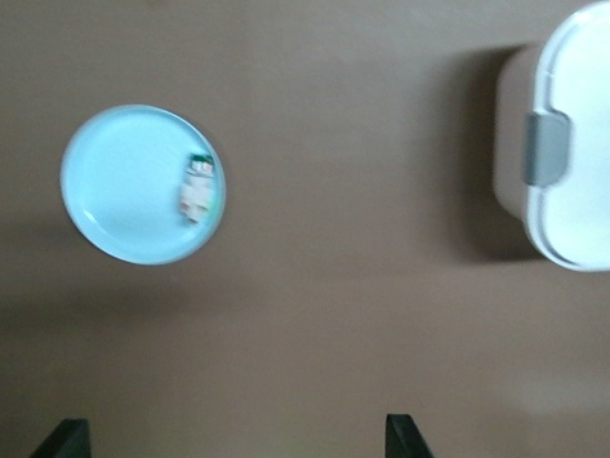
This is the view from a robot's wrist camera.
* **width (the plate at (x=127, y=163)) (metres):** 0.191
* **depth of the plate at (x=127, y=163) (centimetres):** 58.5
